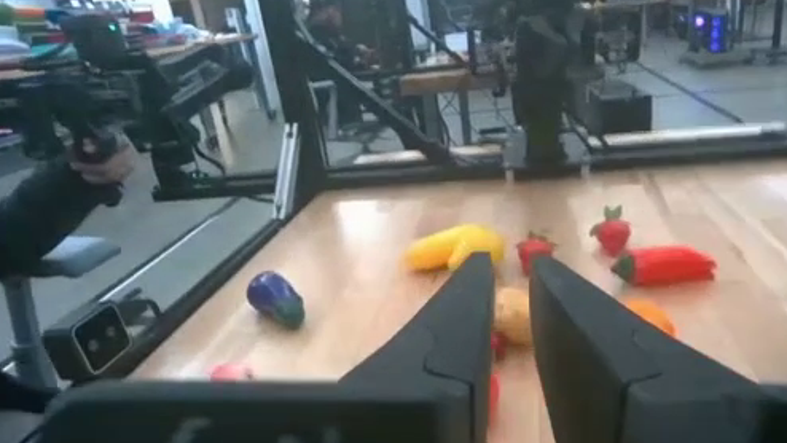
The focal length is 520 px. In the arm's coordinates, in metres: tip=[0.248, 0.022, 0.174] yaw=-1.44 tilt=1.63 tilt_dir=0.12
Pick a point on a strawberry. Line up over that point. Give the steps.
Strawberry: pixel (612, 231)
Where the gripper would land: below the image
Gap right in the image ≈ 0.121 m
Gap up in the image ≈ 0.378 m
Image right, in the arm's axes = (cos(yaw), sin(yaw)) = (cos(-1.44), sin(-1.44)) = (0.130, -0.991)
Image up, in the arm's axes = (-sin(yaw), cos(yaw)) = (0.991, 0.130)
Move = gap right × image right + gap up × image up = 0.121 × (0.130, -0.991) + 0.378 × (0.991, 0.130) = (0.390, -0.071) m
Goal = tip + move = (0.248, 0.022) + (0.390, -0.071) = (0.638, -0.049) m
Distance to move = √(0.390² + (-0.071)²) = 0.396 m
Lined up before the move (within 0.02 m)? 0.396 ≥ 0.02, so no
